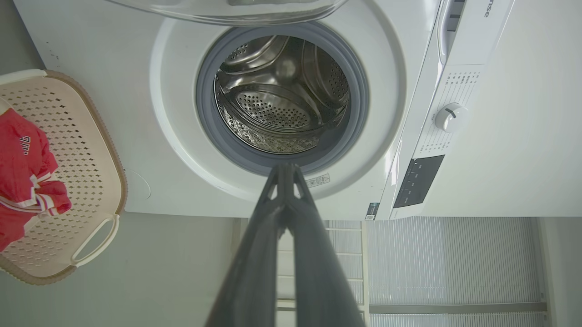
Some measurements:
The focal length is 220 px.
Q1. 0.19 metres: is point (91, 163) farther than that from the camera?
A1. yes

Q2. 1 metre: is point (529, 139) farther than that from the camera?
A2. no

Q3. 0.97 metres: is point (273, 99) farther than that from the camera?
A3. no

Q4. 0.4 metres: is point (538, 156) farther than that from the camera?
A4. yes

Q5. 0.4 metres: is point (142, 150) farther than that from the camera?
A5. yes

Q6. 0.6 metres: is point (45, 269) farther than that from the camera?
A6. no

